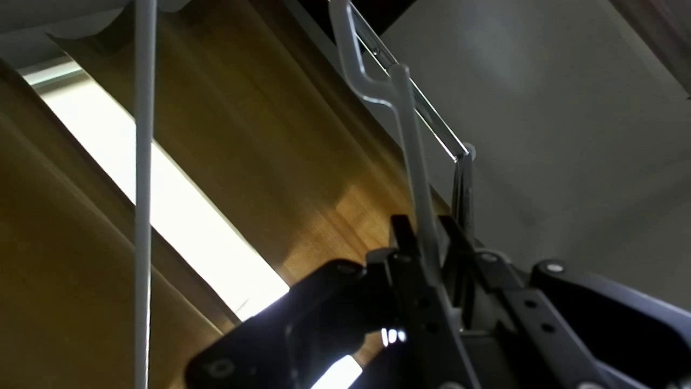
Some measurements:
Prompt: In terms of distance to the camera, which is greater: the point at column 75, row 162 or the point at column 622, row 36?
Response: the point at column 622, row 36

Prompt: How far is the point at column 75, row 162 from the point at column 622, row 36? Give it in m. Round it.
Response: ~2.3m

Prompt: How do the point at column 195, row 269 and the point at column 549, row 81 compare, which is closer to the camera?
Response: the point at column 195, row 269

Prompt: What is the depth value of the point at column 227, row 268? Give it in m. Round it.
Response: ~1.2m

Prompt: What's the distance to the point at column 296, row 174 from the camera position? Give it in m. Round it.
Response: ~1.4m

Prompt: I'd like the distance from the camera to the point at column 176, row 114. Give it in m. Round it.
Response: ~1.3m

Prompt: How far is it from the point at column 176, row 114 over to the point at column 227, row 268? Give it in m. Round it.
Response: ~0.5m

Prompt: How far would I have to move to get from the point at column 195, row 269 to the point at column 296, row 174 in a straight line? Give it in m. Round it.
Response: ~0.5m

